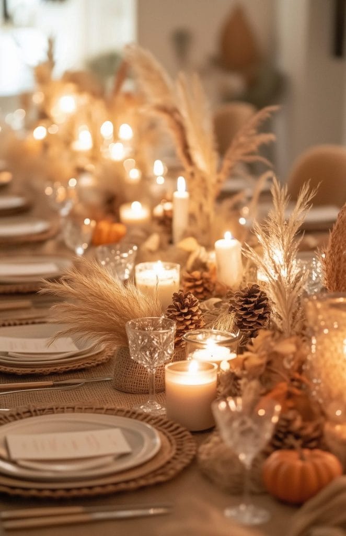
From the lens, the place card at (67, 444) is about 5ft away.
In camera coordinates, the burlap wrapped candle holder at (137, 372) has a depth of 6ft.
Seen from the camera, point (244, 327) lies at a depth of 6ft.
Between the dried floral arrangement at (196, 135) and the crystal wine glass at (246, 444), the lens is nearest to the crystal wine glass.
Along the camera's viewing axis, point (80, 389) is 6ft out.
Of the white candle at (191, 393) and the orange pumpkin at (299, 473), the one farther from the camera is the white candle.
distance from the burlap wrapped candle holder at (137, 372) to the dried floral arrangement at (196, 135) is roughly 3ft
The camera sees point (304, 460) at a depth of 5ft.
